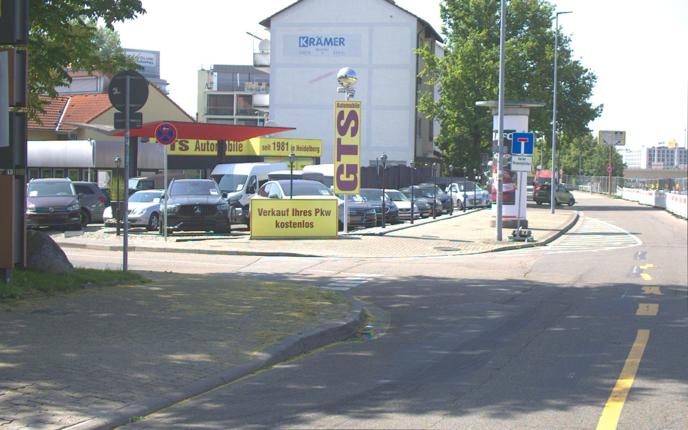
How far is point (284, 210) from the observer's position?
33.3 metres

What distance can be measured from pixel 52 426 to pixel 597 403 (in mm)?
3906

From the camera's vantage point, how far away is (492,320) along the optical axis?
14497mm

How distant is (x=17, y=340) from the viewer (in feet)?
36.2

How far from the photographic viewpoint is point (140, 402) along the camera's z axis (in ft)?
29.2

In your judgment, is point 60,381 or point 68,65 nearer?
point 60,381

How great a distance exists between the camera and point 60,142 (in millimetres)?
60615

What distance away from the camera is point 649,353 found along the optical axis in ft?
37.9

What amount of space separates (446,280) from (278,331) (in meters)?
8.02

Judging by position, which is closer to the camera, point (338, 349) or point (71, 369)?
point (71, 369)

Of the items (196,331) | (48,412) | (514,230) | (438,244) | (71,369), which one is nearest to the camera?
(48,412)

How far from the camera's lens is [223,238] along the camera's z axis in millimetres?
33381

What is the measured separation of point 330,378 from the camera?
10.5 metres

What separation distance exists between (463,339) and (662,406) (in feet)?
13.7

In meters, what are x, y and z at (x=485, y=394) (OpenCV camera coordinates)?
(1.10, 1.41, 9.47)

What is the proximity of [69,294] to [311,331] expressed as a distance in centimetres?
369

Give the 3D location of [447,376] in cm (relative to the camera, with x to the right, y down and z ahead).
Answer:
(90, 141, 1049)

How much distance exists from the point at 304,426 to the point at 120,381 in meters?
1.89

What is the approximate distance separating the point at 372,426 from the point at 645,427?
5.89ft

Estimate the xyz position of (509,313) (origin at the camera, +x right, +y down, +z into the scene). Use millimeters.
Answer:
(2102, 1273, 15391)

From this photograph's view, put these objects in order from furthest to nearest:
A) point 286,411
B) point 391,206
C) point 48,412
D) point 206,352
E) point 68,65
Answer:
point 391,206 > point 68,65 > point 206,352 > point 286,411 > point 48,412

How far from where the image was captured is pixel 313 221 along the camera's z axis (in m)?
33.4

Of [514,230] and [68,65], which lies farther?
[514,230]
